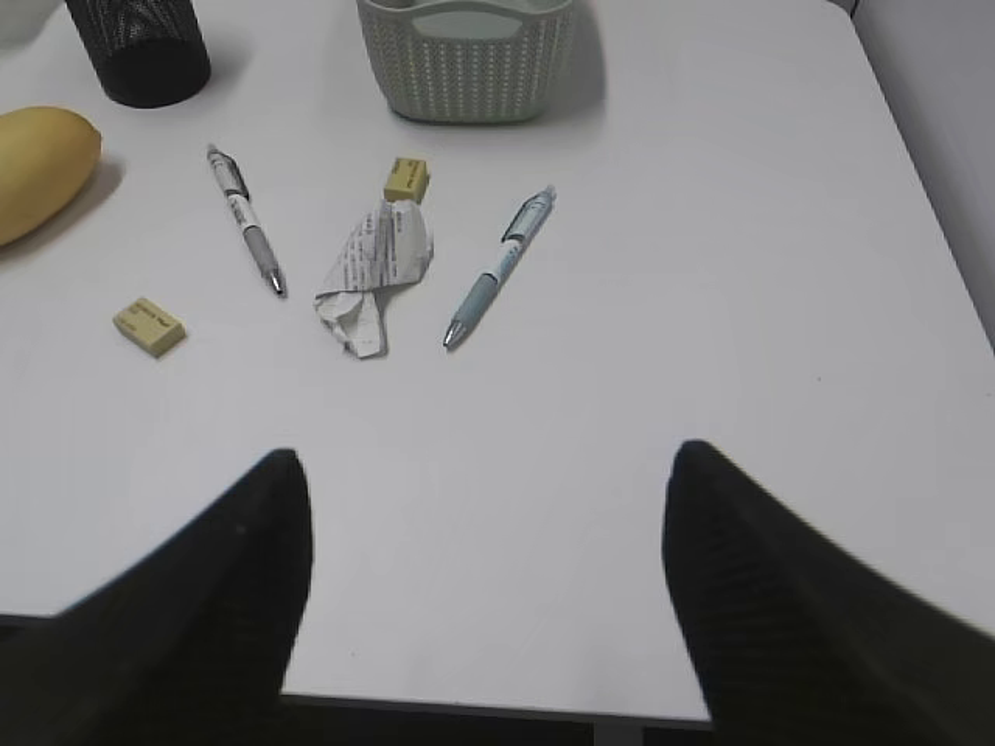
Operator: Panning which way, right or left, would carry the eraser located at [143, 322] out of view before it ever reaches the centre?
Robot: Right
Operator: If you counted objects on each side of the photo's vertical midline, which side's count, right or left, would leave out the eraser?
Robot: Right
